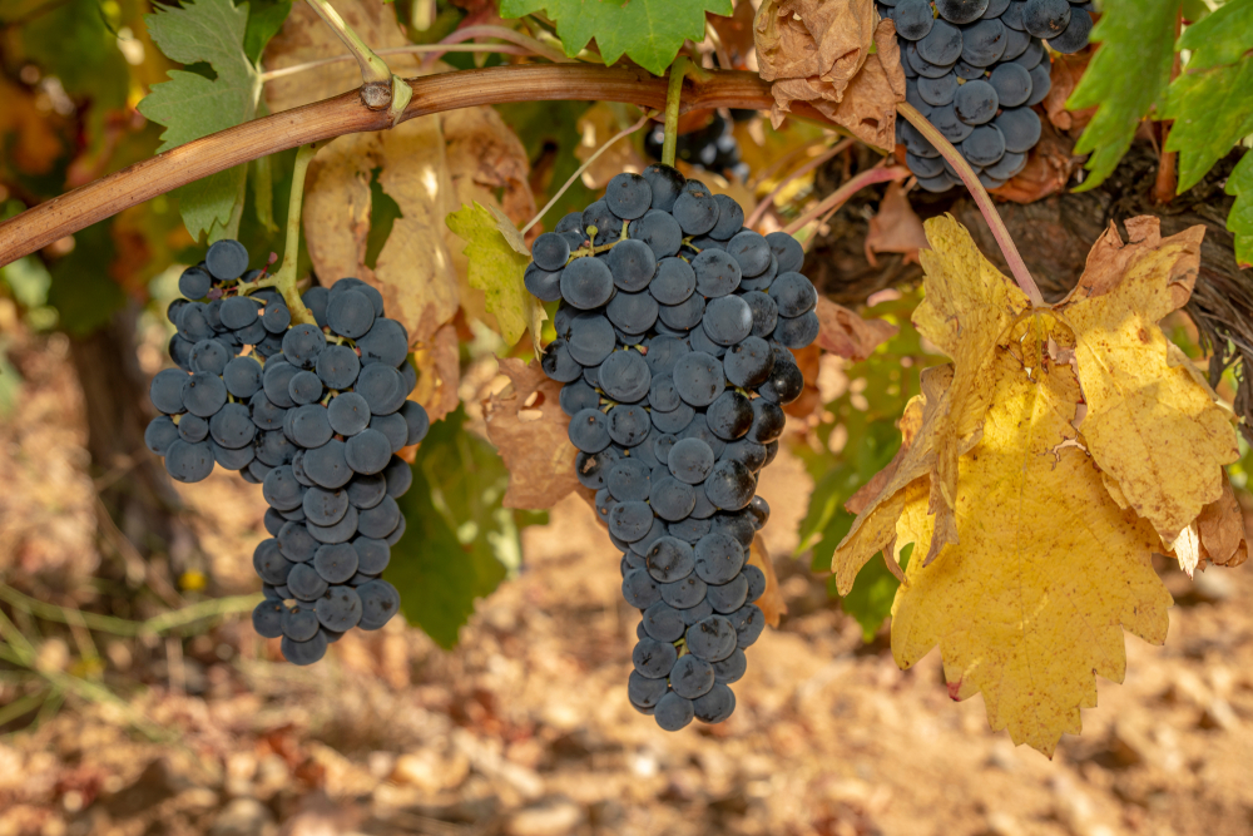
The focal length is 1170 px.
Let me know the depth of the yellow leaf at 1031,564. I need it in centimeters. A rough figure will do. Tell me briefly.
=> Close to 38 cm.
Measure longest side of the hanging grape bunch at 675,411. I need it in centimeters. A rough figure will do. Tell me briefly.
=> around 17 cm
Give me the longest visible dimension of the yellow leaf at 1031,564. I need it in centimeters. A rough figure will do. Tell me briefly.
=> around 14 cm
